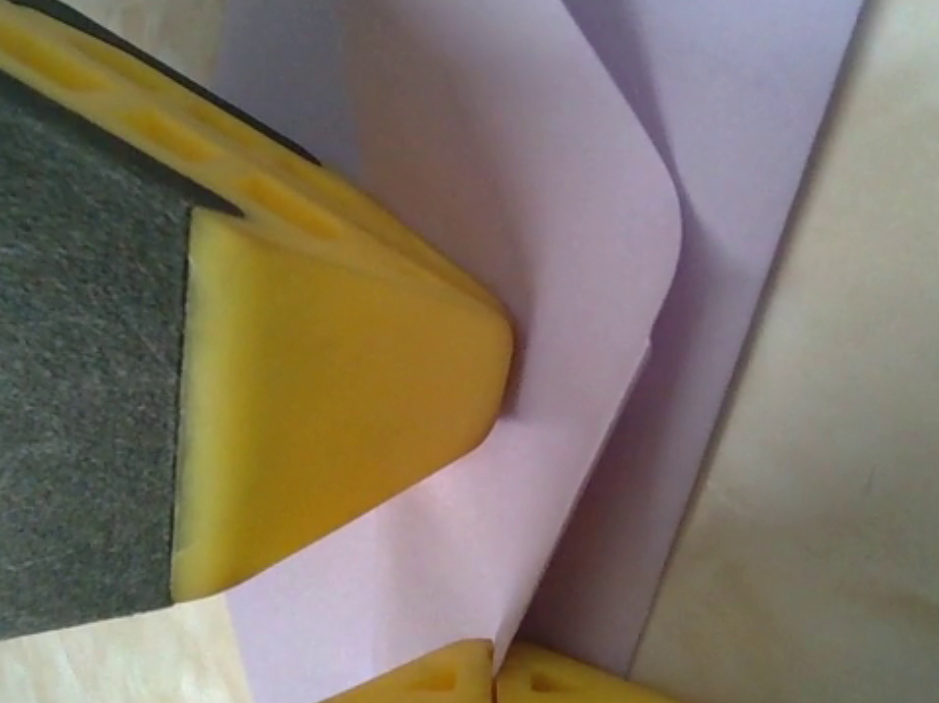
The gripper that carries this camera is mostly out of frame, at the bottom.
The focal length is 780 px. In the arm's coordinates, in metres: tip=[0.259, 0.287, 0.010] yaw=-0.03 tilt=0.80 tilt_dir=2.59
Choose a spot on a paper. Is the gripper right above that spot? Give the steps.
Paper: at (501, 142)
Going straight down, the gripper lands at: (506, 676)
Gap right in the image ≈ 0.001 m
Gap up in the image ≈ 0.064 m
Image right, in the arm's axes = (cos(yaw), sin(yaw)) = (cos(-0.03), sin(-0.03)) = (1.000, -0.030)
Image up, in the arm's axes = (-sin(yaw), cos(yaw)) = (0.030, 1.000)
Move = gap right × image right + gap up × image up = 0.001 × (1.000, -0.030) + 0.064 × (0.030, 1.000) = (0.003, 0.064) m
New position = tip + move = (0.259, 0.287) + (0.003, 0.064) = (0.262, 0.351) m
Distance to move = √(0.003² + 0.064²) = 0.064 m
Lined up (within 0.02 m)? 0.064 ≥ 0.02, so no
